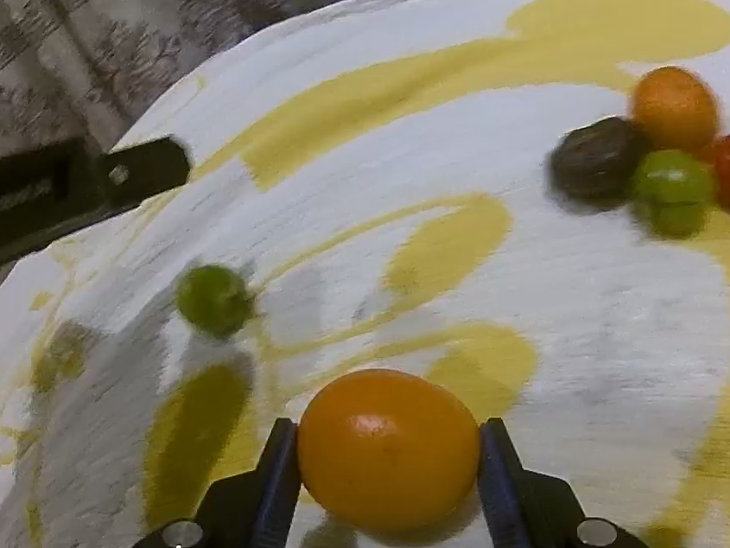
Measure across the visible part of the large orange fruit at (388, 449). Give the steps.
Actual span ≈ 3.7 cm
Edges: (367, 532), (408, 374)
Apparent span = √((408 - 367)² + (532 - 374)²) = 163 px
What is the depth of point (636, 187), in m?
0.17
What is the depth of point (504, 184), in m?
0.21
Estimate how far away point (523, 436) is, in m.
0.15
